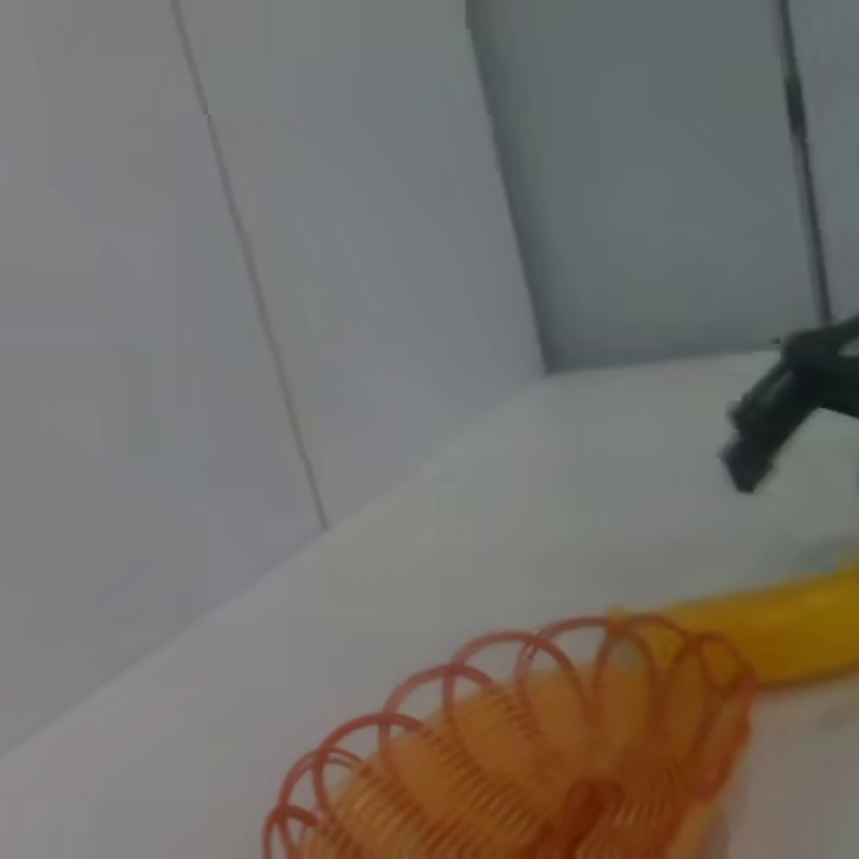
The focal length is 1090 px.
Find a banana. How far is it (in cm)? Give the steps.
Position in the image: (806, 618)
Endpoints: (779, 585), (804, 682)
Apparent size = √((804 − 779)² + (682 − 585)²) = 100 px
Actual size ≈ 3.9 cm
Distance from the camera = focal length × actual size ÷ apparent size = 1090 × 3.9 ÷ 100 = 42.5 cm
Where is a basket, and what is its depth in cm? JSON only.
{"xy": [537, 754], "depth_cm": 39.0}
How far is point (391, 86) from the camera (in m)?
0.863
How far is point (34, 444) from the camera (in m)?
0.594
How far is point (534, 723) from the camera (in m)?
0.397
